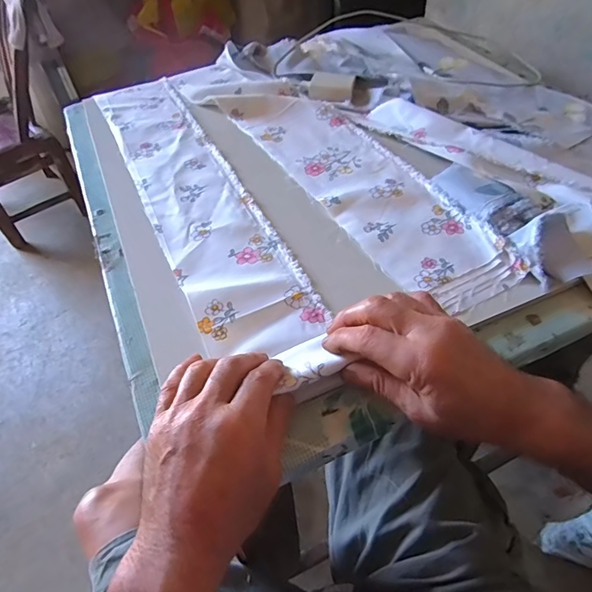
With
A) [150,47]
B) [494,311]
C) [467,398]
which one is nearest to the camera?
[467,398]

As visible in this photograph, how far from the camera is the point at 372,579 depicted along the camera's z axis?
1.494 feet

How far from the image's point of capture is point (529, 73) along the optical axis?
2.288 ft

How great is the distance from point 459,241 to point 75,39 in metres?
1.720

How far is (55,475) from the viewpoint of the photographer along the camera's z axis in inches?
38.39

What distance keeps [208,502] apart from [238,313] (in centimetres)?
17.7

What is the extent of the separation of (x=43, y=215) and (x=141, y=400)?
4.332ft

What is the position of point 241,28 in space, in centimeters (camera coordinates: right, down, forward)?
(-22.4, -111.2, 190.1)

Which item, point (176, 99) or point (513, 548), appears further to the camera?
point (176, 99)

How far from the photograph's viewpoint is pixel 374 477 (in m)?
0.520

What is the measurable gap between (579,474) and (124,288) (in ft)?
1.314

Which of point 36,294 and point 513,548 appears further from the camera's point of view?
point 36,294

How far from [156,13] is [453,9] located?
1268 millimetres

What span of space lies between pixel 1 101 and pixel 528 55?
1535 mm

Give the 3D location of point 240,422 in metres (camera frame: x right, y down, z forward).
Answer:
(-0.034, 0.076, 0.275)

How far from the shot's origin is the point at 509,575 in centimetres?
45.3

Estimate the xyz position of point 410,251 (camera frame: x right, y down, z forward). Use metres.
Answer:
(0.111, -0.043, 0.444)

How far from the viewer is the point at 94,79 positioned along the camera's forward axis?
5.540ft

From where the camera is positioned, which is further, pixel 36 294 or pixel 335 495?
pixel 36 294

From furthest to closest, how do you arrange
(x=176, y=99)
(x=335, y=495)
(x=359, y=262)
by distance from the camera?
(x=176, y=99) > (x=335, y=495) > (x=359, y=262)

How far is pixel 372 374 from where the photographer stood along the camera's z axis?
0.337 m

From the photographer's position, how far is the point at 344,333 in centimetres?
34.1

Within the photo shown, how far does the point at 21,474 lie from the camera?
981 mm
